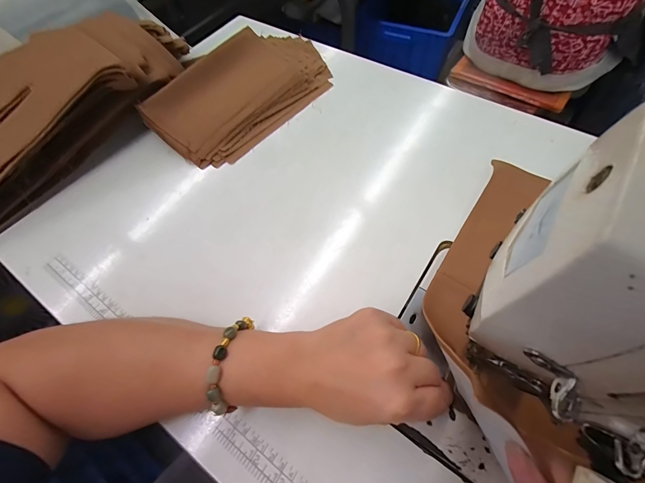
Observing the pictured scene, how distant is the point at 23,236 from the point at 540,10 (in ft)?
3.474

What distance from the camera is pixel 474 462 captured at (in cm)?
22.8

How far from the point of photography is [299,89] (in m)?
0.434

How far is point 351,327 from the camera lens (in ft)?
0.730

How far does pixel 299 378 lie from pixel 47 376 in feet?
0.560

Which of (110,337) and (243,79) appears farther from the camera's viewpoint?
(243,79)

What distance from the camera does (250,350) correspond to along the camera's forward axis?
0.228 meters

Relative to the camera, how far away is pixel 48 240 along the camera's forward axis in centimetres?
33.3

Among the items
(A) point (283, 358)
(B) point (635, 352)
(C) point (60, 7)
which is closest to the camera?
(B) point (635, 352)

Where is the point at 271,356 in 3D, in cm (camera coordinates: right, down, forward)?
(-3.9, 8.8, 22.6)

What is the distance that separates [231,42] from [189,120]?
142 mm

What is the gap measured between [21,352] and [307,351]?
201mm

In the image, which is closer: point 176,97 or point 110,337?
point 110,337

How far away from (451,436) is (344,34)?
1.205 meters

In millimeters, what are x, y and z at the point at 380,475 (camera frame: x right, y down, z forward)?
(45, 181, 229)

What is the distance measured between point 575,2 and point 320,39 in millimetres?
788

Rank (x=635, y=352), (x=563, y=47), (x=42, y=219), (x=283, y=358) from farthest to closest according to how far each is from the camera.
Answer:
(x=563, y=47), (x=42, y=219), (x=283, y=358), (x=635, y=352)

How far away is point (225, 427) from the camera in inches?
9.78

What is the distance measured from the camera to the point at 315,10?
108.6 cm

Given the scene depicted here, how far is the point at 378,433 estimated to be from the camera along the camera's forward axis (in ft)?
0.792

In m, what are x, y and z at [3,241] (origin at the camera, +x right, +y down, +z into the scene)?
(-0.375, 0.000, 0.347)

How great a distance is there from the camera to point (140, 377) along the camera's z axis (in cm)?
21.4

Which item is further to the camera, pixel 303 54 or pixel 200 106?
pixel 303 54
